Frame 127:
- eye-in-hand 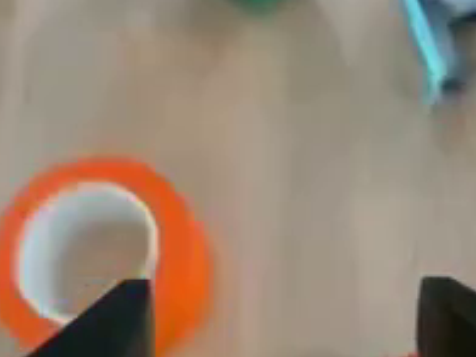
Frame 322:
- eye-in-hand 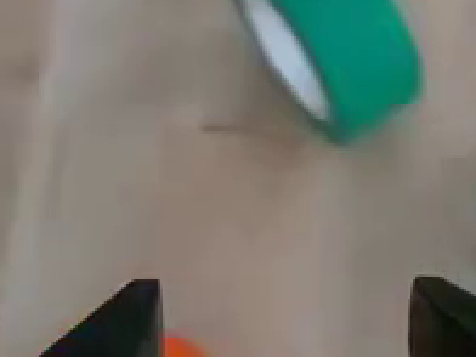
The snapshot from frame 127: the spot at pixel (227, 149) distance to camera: 10 inches
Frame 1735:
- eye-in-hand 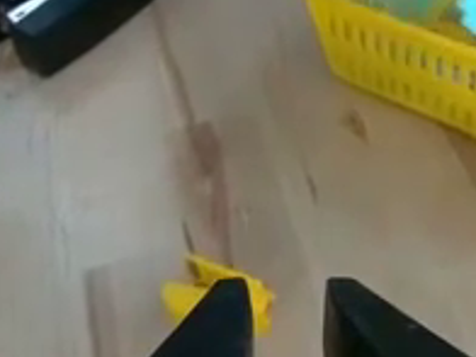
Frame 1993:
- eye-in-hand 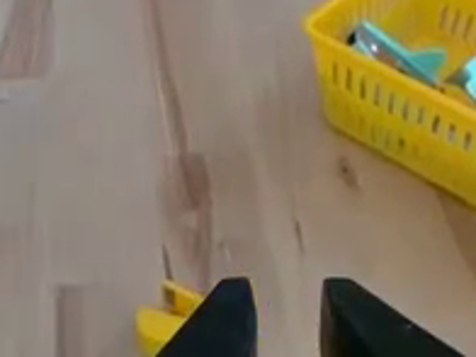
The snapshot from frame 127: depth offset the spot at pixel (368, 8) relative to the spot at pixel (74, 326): 7 inches
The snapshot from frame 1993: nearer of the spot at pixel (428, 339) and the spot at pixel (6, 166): the spot at pixel (428, 339)
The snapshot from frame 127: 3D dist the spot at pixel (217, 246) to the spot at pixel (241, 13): 3 inches
